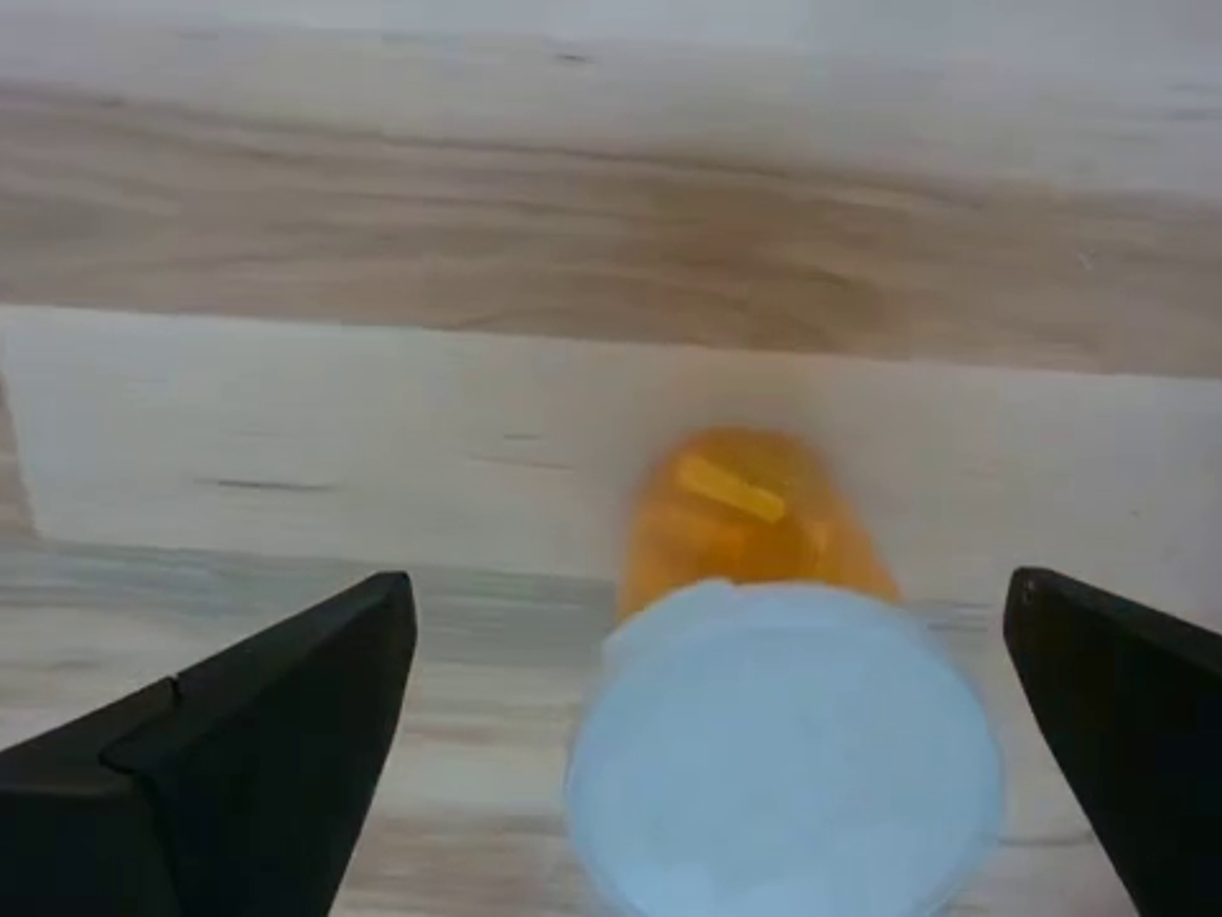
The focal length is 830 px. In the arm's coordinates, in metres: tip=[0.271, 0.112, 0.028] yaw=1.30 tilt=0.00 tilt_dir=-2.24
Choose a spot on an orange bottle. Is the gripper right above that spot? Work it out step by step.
Orange bottle: pixel (767, 689)
Spot straight below the gripper: (710, 609)
Gap right in the picture: about 0.004 m
Gap up in the picture: about 0.004 m
Picture right, in the arm's axes = (cos(yaw), sin(yaw)) = (cos(1.30), sin(1.30)) = (0.267, 0.964)
Picture up, in the arm's axes = (-sin(yaw), cos(yaw)) = (-0.964, 0.267)
Move = gap right * picture right + gap up * picture up = 0.004 * (0.267, 0.964) + 0.004 * (-0.964, 0.267) = (-0.003, 0.005) m
Target = tip + move = (0.271, 0.112) + (-0.003, 0.005) = (0.268, 0.117) m
Distance to move = sqrt((-0.003)^2 + 0.005^2) = 0.006 m
Lined up (within 0.02 m)? 0.006 < 0.02, so yes
